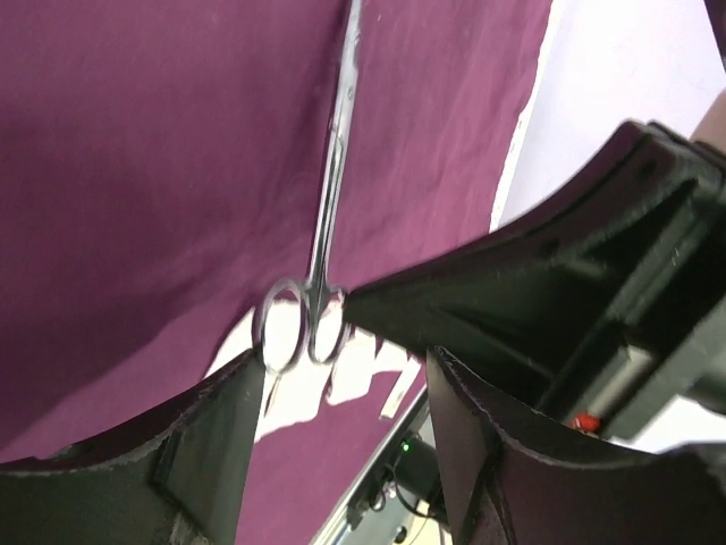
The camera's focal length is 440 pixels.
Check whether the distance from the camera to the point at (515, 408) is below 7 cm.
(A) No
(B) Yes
A
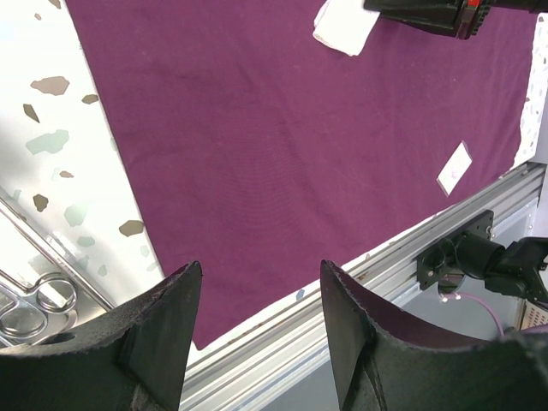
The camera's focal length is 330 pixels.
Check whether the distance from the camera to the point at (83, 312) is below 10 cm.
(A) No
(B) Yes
A
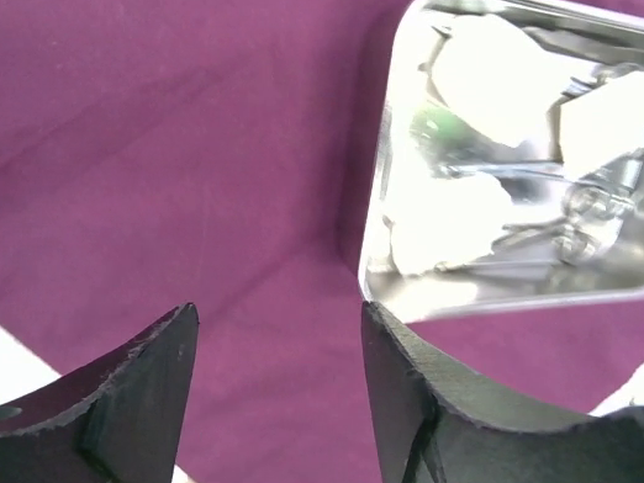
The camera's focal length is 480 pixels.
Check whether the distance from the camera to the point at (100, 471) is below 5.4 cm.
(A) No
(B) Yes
A
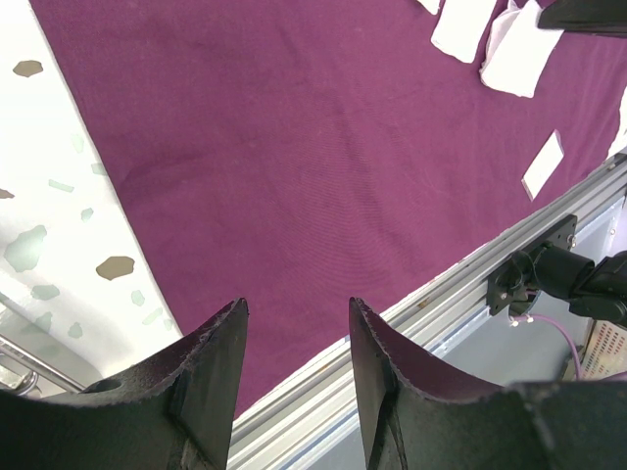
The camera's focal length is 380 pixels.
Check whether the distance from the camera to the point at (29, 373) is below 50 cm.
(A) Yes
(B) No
A
